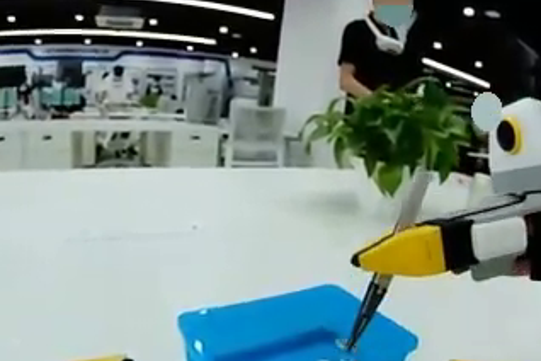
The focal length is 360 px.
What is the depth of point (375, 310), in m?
0.201
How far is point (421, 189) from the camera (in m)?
0.210
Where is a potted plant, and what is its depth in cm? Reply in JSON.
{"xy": [414, 128], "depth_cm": 72.9}
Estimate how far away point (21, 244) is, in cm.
43.5
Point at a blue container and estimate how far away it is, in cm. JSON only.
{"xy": [259, 355], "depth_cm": 30.4}
